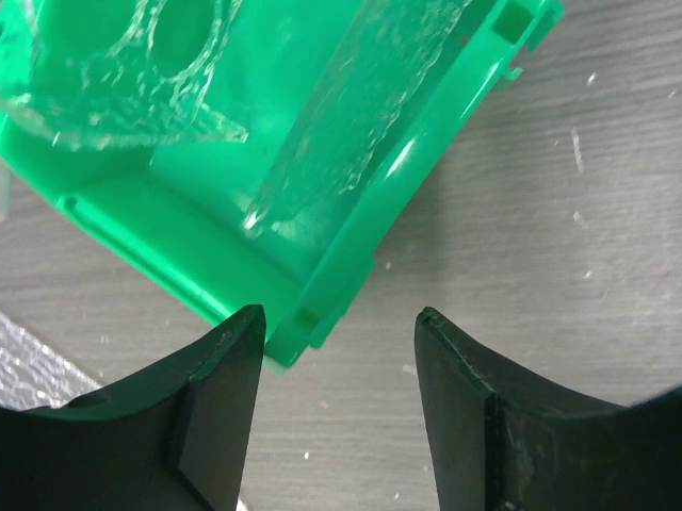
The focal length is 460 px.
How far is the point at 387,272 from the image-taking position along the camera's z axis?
0.201 meters

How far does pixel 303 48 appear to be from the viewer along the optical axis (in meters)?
0.187

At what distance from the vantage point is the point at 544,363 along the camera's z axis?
19.2 cm

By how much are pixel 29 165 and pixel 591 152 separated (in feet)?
0.672

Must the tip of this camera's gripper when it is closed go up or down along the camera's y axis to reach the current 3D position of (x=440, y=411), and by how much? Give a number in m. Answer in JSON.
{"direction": "down", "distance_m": 0.017}

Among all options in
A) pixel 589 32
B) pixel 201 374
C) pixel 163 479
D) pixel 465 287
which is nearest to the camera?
pixel 163 479

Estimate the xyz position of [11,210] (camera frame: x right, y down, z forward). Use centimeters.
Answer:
(-18.0, -2.5, 25.1)

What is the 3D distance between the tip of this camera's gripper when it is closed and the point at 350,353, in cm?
7.2

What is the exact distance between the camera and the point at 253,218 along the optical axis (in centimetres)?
21.1

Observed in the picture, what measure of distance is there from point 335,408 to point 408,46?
0.540 ft

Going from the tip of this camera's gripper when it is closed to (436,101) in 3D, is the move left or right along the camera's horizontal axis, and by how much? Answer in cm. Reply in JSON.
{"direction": "right", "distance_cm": 2.7}

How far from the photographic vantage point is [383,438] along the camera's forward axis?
0.222 meters

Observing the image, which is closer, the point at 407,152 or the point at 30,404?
the point at 407,152

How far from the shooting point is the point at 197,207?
21.7 cm

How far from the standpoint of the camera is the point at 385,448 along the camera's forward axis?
0.223 meters

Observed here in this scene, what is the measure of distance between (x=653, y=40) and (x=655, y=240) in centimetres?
7.0

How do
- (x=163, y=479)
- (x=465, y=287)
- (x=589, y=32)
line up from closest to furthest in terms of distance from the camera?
(x=163, y=479), (x=589, y=32), (x=465, y=287)

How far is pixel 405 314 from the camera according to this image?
0.204 meters

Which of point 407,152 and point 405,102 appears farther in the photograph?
point 405,102

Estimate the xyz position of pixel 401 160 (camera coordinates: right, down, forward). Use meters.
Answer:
(0.017, -0.027, 0.132)

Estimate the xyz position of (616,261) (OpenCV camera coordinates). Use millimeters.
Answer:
(106, 2, 175)

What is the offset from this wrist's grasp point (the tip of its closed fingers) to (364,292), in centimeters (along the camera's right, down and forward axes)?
(1.2, -0.3, 5.7)

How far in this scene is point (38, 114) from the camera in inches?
5.62

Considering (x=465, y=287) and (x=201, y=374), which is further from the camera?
(x=465, y=287)

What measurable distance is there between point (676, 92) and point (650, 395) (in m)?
0.118

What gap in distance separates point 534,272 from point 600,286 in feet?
0.083

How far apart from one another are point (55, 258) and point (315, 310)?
0.179 meters
